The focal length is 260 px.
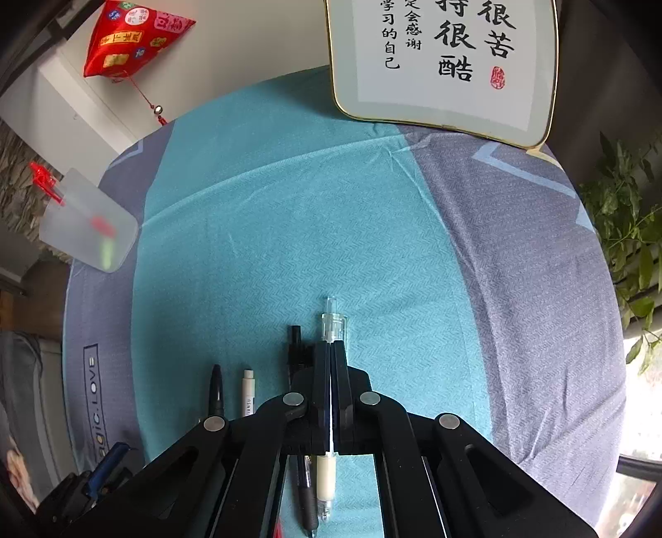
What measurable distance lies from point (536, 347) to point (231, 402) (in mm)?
192

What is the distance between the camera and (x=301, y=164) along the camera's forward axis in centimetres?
18.1

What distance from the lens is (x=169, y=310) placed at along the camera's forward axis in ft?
0.543

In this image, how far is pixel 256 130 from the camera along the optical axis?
207 mm

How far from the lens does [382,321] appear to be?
13.8 centimetres

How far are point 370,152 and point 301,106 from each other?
0.103m

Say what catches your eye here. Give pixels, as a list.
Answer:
- clear pen (329, 326)

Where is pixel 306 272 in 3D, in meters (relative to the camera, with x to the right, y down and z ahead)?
(-0.014, -0.006, 0.155)

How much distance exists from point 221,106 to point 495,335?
1.183ft

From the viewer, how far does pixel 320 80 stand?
0.222 m

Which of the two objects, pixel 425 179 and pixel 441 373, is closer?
pixel 441 373

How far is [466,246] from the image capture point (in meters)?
0.141

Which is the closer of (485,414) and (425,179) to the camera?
(485,414)

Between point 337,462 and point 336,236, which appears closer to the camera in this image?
point 337,462

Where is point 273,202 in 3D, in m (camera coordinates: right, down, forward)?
(-0.040, -0.058, 0.175)

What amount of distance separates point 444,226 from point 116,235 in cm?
27.6

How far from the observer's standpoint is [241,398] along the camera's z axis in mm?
133

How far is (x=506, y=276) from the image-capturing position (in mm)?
131
